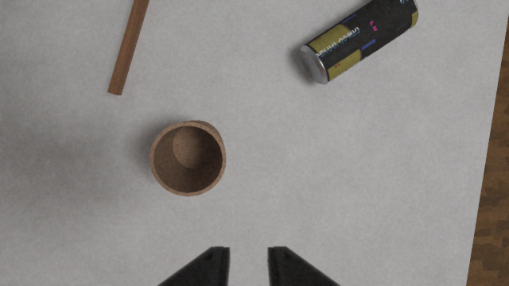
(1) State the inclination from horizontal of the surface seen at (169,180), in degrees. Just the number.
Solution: 89
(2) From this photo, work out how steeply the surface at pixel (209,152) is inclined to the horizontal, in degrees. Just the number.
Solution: 0
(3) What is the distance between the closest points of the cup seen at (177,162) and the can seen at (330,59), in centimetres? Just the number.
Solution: 13.3
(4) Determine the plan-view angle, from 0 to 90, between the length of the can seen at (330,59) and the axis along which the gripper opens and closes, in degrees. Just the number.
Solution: 33
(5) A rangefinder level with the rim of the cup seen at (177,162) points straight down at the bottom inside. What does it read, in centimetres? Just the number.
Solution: 9.5
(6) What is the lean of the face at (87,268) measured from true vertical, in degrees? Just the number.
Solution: 90
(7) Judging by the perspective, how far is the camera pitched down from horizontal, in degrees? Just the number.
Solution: 81
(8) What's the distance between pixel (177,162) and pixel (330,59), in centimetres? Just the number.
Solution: 21.7
